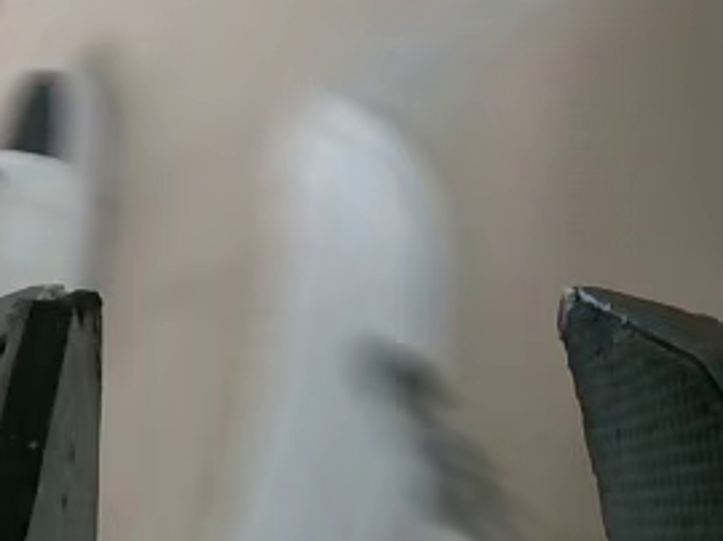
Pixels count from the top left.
the spot at <713, 378> distance to camera (m): 0.079
distance the spot at <609, 494> to the spot at <84, 92> (m): 0.332
the spot at <36, 344> observed depth (m): 0.076
camera-nearest of the spot at <593, 362> and the spot at <76, 73>: spot at <593, 362>
shallower of the spot at <652, 448> and the spot at <84, 92>: spot at <652, 448>
